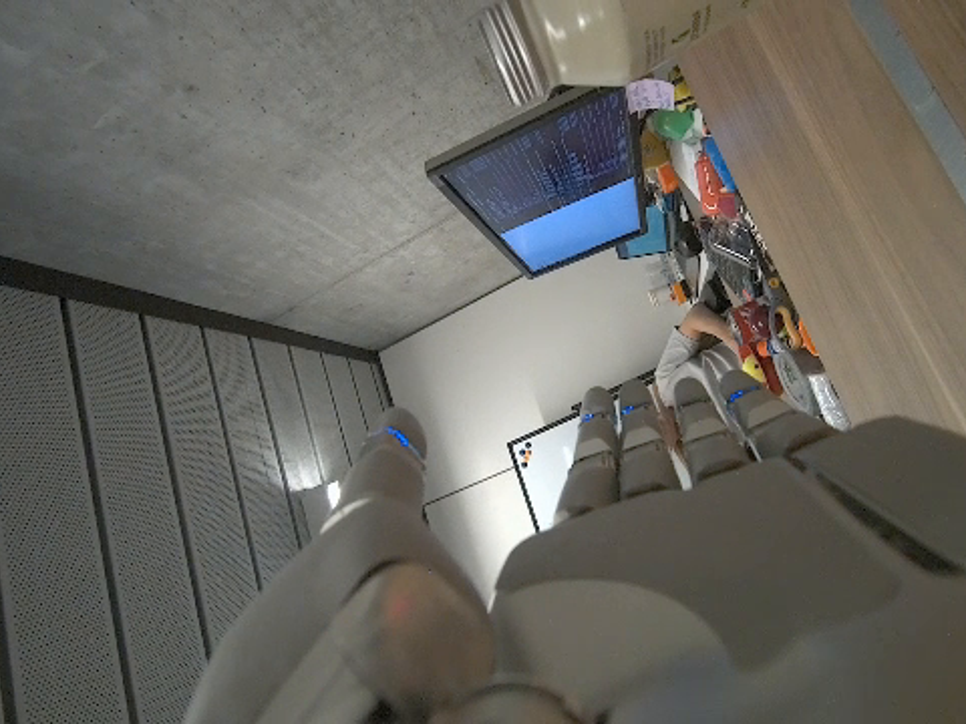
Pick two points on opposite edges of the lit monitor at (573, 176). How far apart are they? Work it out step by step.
Actual span ≈ 37.1 cm
Edges: (481, 229), (638, 140)
Apparent span = sqrt((638 - 481)^2 + (229 - 140)^2) = 180 px
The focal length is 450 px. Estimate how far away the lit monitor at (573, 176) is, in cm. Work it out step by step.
Depth = focal length * actual span / apparent span = 450 * 37.1 / 180 = 92.8 cm
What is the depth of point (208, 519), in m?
1.419
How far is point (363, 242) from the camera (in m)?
1.702
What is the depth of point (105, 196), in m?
1.141
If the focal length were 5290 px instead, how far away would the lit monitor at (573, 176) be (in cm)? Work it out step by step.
Depth = focal length * actual span / apparent span = 5290 * 37.1 / 180 = 1090.3 cm
